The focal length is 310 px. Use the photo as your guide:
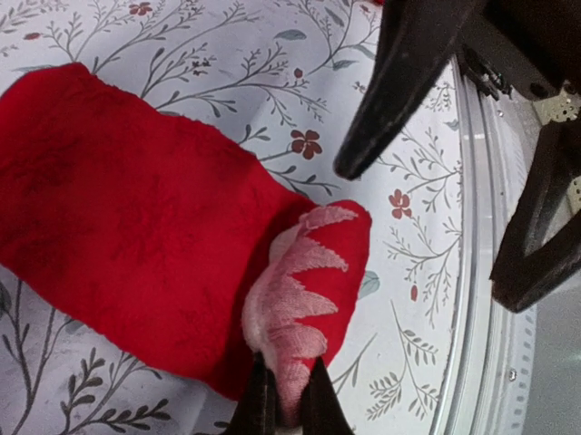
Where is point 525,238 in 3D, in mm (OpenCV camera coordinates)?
(69, 7, 72)

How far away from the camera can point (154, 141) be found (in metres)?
0.106

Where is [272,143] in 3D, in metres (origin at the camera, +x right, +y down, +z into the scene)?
(-0.007, -0.032, 0.140)

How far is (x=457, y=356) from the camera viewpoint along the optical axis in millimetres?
149

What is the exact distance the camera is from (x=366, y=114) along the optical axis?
55mm

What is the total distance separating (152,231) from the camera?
0.314 ft

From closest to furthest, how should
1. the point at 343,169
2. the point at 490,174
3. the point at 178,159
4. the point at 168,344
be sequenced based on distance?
the point at 343,169
the point at 168,344
the point at 178,159
the point at 490,174

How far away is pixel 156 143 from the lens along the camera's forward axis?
0.348 ft

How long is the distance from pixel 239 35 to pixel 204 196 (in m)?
0.107

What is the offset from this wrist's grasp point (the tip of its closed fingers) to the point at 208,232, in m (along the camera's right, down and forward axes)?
(-0.028, -0.045, 0.010)

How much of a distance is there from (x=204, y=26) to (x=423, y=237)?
17.2 cm

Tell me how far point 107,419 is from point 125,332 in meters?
0.035

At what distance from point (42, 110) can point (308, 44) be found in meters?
0.156

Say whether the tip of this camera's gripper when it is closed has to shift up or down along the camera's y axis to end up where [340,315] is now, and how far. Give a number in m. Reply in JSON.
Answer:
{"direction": "up", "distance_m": 0.020}

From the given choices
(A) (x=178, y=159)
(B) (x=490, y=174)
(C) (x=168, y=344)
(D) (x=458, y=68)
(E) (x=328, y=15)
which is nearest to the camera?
(C) (x=168, y=344)

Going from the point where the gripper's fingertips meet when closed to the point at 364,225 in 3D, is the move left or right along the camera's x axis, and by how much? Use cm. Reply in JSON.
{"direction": "right", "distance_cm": 2.5}

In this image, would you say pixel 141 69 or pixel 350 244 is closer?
pixel 350 244

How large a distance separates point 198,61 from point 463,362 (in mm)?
224

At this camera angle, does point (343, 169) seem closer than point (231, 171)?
Yes

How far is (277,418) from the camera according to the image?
0.221 feet

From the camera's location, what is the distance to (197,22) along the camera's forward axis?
147 millimetres

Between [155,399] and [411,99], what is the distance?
0.114 metres

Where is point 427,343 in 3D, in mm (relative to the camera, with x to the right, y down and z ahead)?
(74, 69, 143)

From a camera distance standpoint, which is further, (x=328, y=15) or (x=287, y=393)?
(x=328, y=15)

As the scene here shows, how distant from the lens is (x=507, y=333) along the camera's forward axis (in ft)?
0.578

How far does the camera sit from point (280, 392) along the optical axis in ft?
0.232

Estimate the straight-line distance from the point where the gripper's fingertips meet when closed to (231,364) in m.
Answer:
0.019
